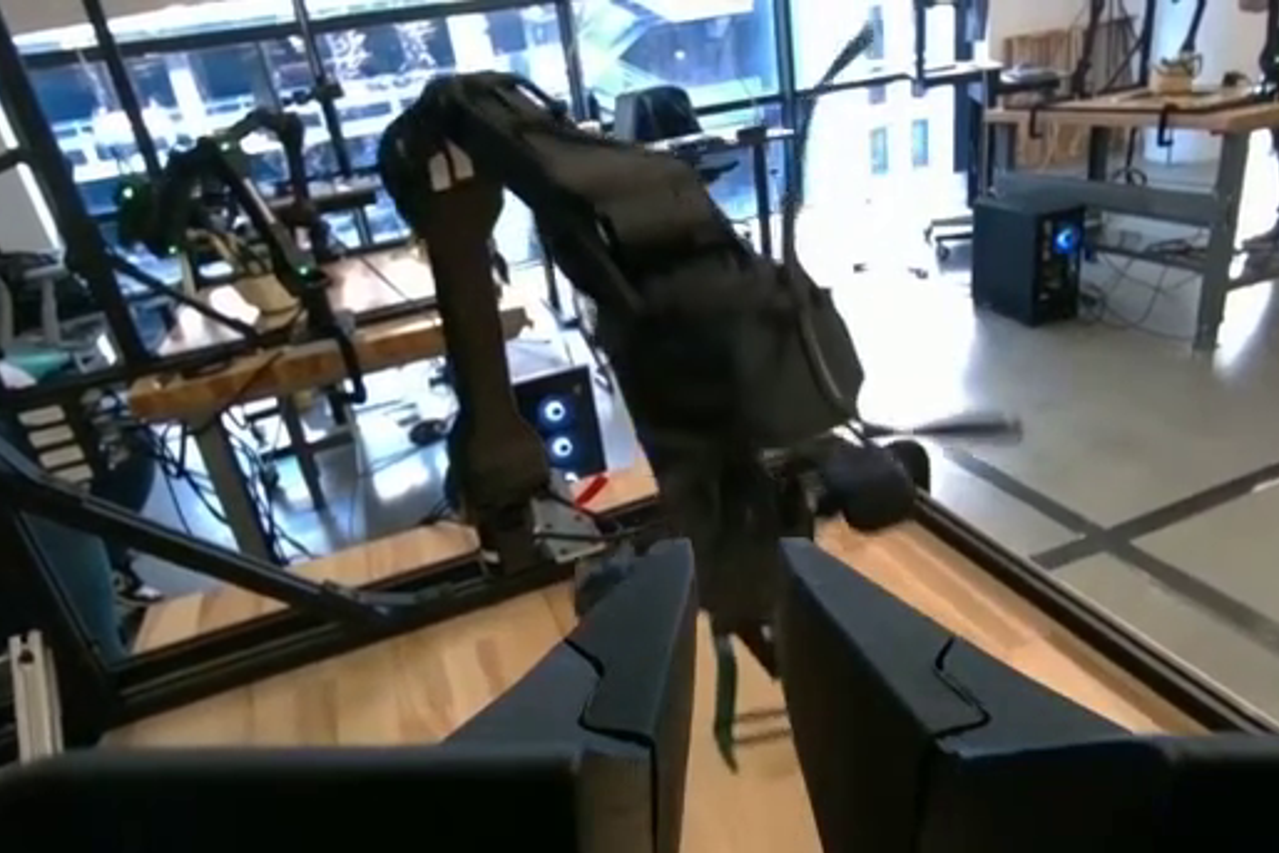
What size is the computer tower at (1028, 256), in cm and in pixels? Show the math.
True size ~ 53.4 cm
Endpoints: (1028, 195), (1028, 324)
Apparent size = 324 - 195 = 129 px
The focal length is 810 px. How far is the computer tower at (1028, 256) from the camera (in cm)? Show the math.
Distance = focal length * true size / apparent size = 810 * 53.4 / 129 = 335.3 cm
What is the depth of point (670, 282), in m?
0.365
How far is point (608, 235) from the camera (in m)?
0.367
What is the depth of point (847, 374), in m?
0.343
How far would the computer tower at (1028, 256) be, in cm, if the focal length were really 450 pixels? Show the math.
Distance = focal length * true size / apparent size = 450 * 53.4 / 129 = 186.3 cm
